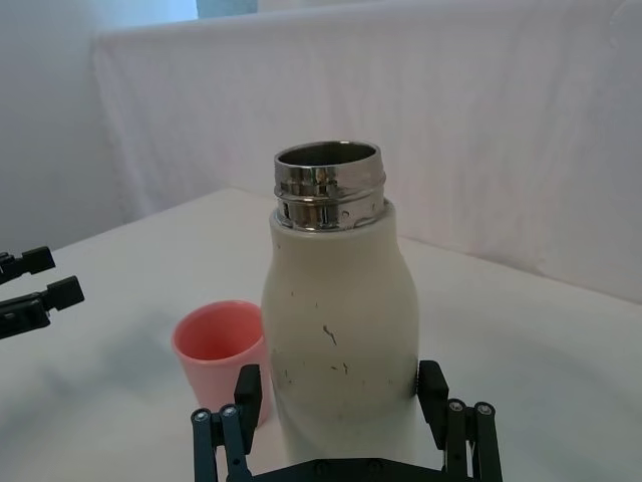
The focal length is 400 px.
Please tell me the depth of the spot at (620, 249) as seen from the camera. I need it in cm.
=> 40.2
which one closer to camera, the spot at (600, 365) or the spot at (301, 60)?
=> spot at (600, 365)
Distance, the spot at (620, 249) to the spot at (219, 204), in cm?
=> 59.4
